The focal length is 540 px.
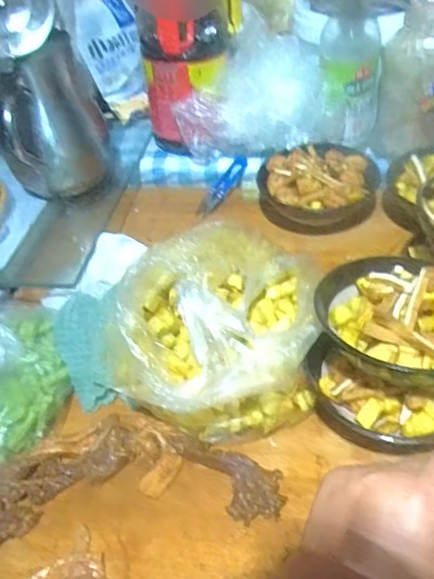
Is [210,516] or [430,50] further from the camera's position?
[430,50]

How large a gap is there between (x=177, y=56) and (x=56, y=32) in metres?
0.141

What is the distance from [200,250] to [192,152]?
26.1 centimetres

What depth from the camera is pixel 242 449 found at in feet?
1.355

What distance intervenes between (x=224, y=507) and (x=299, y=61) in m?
0.535

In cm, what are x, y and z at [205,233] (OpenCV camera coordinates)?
(-1.0, -5.0, 47.9)

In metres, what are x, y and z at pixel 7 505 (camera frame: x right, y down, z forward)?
(-0.154, 0.158, 0.388)

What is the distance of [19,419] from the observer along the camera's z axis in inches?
16.40

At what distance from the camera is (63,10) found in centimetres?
68.9

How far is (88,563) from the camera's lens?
35.3 centimetres

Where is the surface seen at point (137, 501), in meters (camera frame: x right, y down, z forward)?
(-0.058, 0.156, 0.391)

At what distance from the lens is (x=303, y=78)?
0.677 m

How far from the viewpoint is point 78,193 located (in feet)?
2.091

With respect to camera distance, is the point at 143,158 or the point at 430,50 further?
the point at 143,158

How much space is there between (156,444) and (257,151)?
41.3cm

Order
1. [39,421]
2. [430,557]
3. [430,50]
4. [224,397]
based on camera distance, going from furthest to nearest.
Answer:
[430,50] → [39,421] → [224,397] → [430,557]

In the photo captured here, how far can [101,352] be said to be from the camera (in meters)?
0.455

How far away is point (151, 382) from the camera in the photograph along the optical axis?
0.374 m

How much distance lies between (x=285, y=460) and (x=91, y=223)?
13.51 inches

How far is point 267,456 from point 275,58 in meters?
0.479

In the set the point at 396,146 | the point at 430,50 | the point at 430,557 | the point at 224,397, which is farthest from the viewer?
the point at 396,146

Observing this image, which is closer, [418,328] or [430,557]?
[430,557]

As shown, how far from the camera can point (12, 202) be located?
2.028 ft
